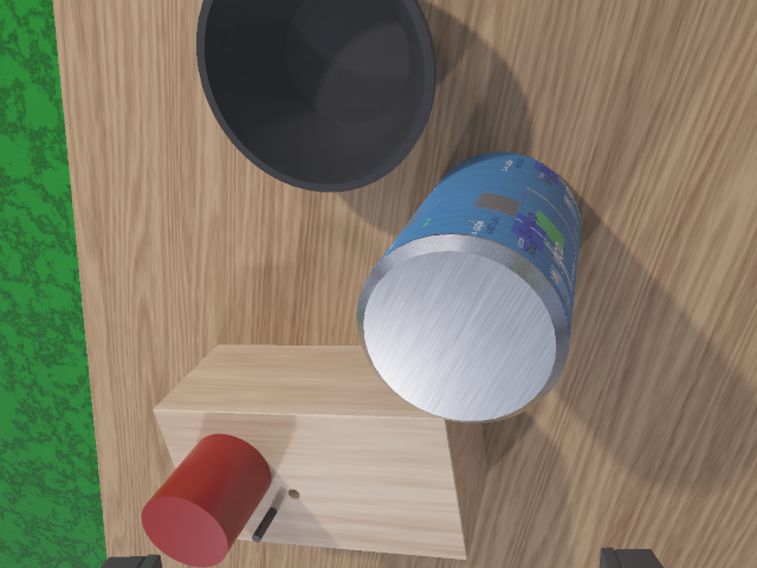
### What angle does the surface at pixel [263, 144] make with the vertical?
13 degrees.

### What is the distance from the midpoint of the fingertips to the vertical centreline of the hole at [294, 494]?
7 in.

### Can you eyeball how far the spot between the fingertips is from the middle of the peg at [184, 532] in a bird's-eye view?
8 in.

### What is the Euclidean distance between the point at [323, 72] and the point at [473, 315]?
6 in.

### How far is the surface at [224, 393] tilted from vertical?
0 degrees.

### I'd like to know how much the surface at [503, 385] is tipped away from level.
0 degrees.

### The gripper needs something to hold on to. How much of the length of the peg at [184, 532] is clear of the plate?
2 in.

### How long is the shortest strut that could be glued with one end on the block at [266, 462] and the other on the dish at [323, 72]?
4 in.

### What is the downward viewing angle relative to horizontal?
58 degrees.

